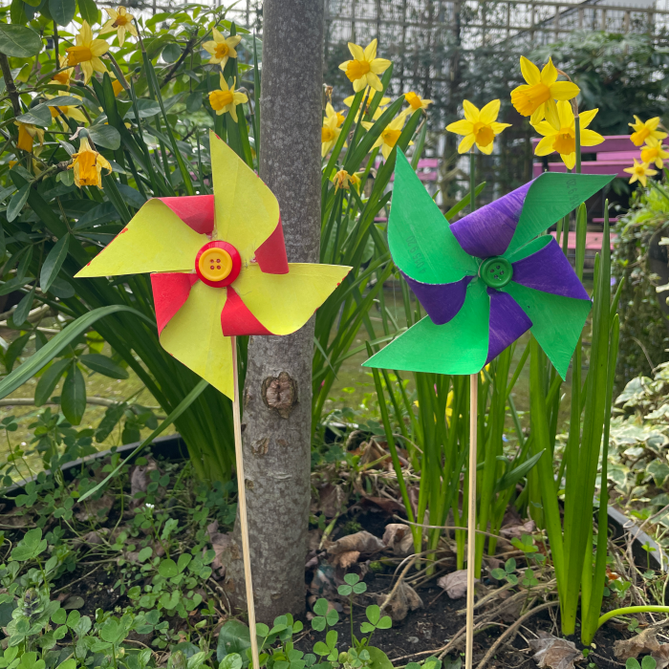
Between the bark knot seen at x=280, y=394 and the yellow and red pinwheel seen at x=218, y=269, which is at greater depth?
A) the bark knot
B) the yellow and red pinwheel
A
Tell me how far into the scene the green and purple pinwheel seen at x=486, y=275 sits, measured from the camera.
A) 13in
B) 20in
B
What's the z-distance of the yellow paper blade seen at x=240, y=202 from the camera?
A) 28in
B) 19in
B
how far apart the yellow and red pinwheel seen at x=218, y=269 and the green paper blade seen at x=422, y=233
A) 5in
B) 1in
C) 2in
A
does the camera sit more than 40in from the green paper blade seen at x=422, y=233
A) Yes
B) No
B
